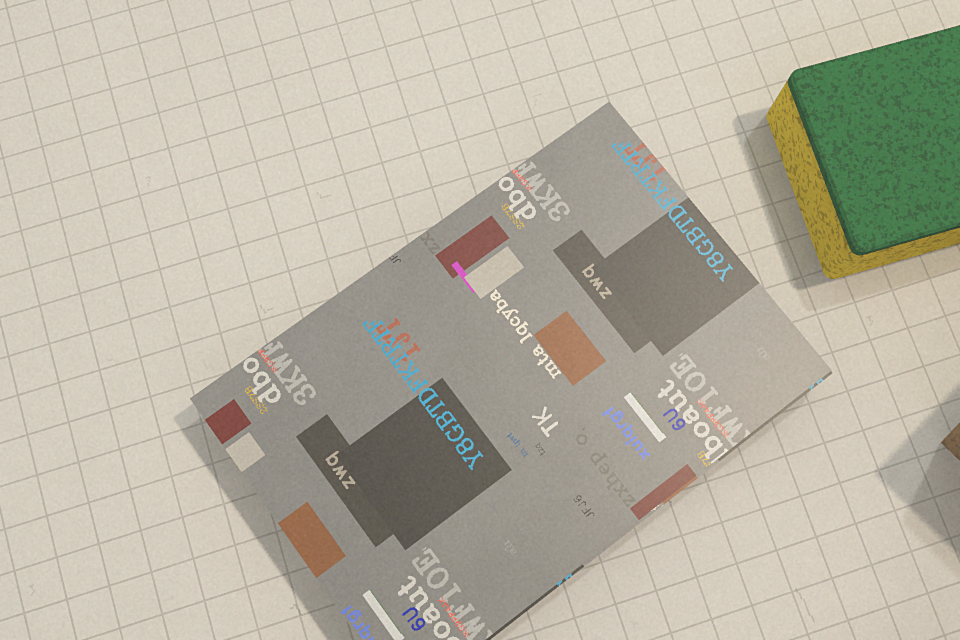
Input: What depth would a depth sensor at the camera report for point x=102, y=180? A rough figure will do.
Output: About 445 millimetres.
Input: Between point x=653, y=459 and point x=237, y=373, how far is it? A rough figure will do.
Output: About 142 millimetres.
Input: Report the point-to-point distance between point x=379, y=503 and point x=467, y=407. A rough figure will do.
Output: About 43 millimetres.
